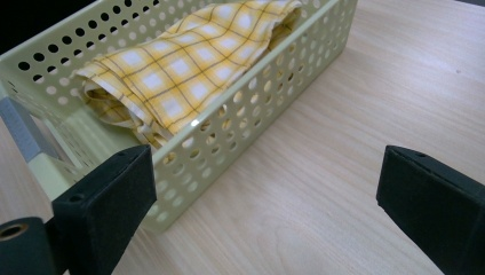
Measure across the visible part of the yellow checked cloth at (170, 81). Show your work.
Actual span ≈ 22.0 cm
Edges: (99, 115), (293, 25)
Span in pixels = √((293 - 99)² + (115 - 25)²) = 214 px
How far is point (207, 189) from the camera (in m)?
0.21
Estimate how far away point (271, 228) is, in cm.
18.4
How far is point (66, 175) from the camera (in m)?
0.14
